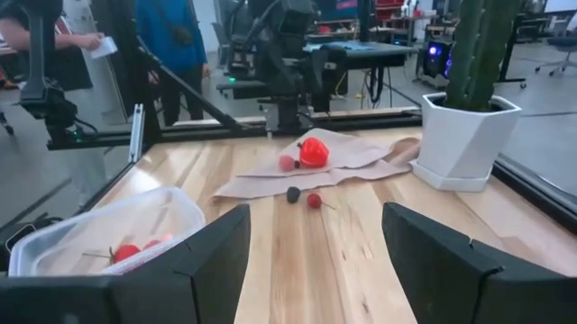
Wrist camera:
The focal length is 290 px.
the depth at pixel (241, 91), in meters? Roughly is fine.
1.13
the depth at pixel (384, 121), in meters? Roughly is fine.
0.80
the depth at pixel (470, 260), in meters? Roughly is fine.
0.06
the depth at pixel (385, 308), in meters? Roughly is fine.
0.31
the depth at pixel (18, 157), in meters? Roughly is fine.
3.01
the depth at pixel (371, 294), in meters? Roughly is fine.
0.33
